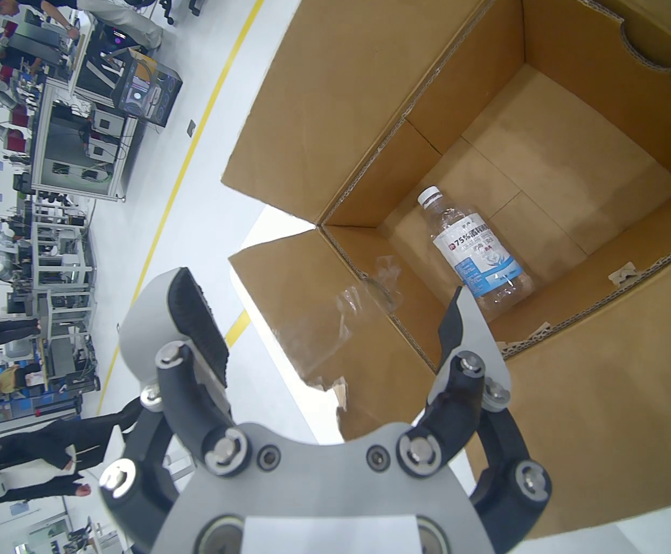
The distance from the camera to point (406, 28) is 21.3 centimeters.
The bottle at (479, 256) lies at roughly 31.7 centimeters from the camera.
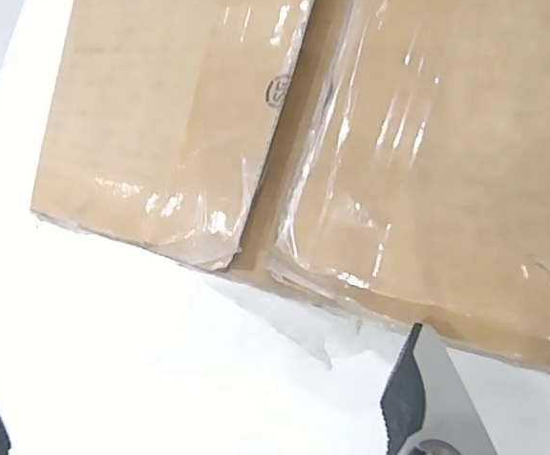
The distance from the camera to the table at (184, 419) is 33.3 centimeters.
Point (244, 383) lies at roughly 32.1 centimeters from the camera.
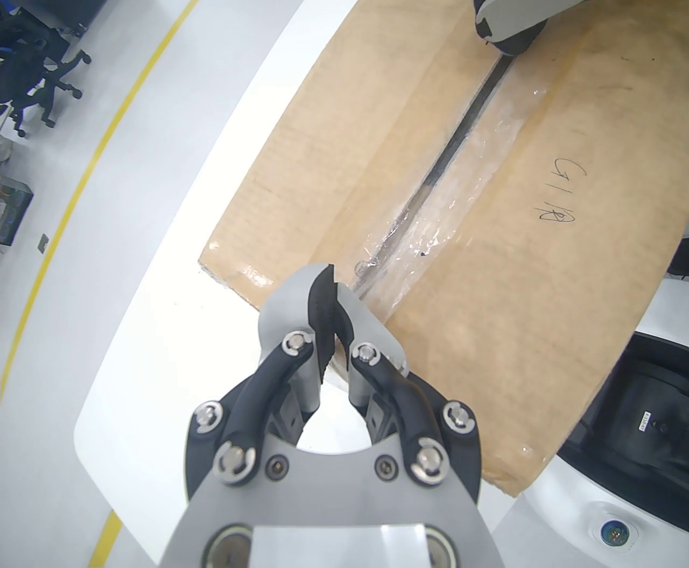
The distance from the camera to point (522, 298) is 12.3 centimeters.
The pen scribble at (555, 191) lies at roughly 12.5 centimeters from the camera.
